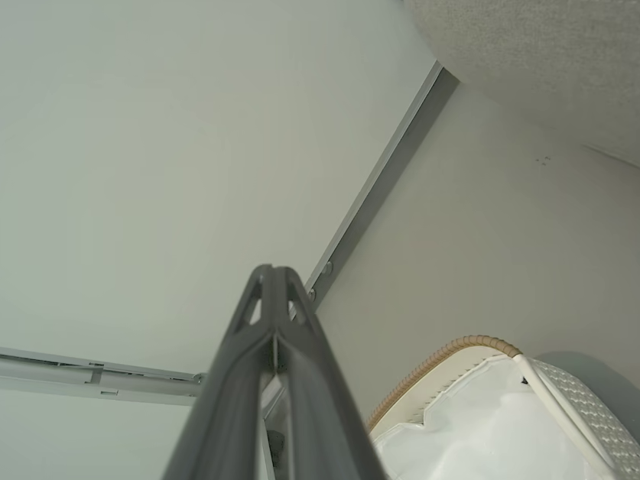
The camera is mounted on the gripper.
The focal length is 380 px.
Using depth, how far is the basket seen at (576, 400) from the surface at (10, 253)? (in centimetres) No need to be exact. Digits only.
89
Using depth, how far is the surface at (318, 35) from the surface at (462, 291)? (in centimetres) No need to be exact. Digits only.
47
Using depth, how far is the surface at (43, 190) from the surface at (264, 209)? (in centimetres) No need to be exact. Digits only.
41
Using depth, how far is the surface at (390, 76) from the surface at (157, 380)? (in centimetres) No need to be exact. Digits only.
86
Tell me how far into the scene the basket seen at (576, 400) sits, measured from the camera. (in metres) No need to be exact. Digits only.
0.36
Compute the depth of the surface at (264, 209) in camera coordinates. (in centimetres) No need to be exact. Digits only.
76
